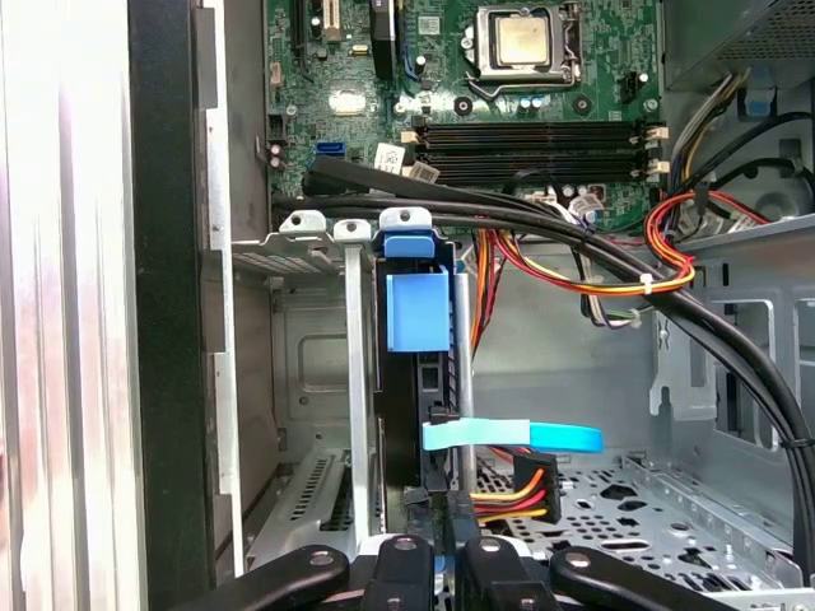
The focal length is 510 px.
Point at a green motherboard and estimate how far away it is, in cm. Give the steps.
Position in the image: (326, 92)
Edge pixels: (268, 97), (659, 97)
Span in the image = 659 - 268 = 391 px
Physical span ~ 24.4 cm
Depth = focal length * physical span / span in the image = 510 * 24.4 / 391 = 31.8 cm
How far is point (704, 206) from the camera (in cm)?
27.1
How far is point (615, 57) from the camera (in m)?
0.314
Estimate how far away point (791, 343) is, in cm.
21.7
